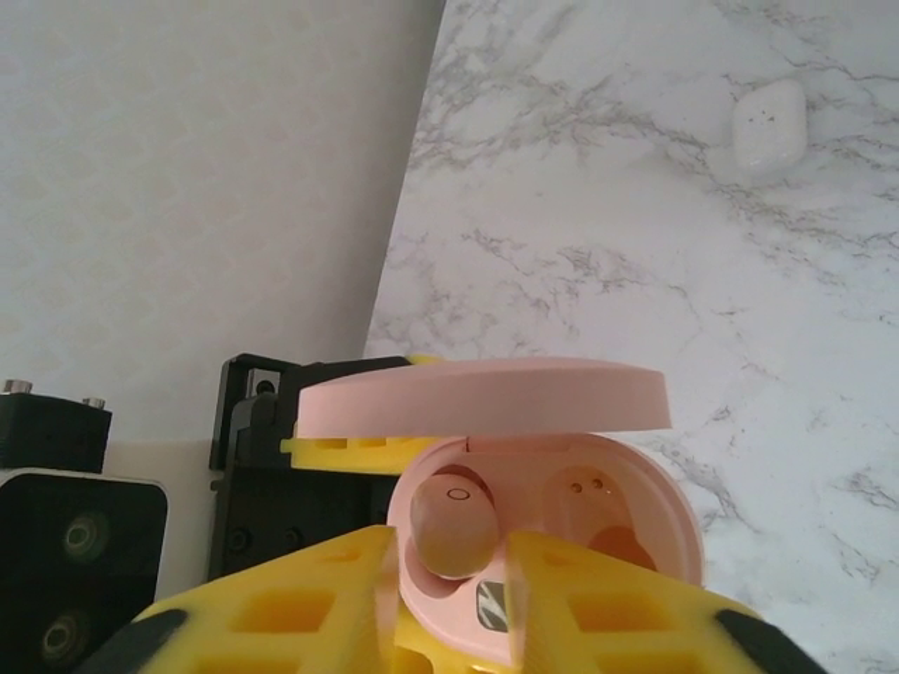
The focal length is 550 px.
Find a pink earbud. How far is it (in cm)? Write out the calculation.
Location: (454, 523)
Endpoints: (449, 475), (459, 579)
Apparent size = √((459 − 449)² + (579 − 475)²) = 104 px
True size ≈ 1.8 cm
Distance from the camera = focal length × true size / apparent size = 550 × 1.8 / 104 = 9.5 cm
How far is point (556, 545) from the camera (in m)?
0.08
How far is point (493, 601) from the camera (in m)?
0.10
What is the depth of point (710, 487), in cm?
38.1
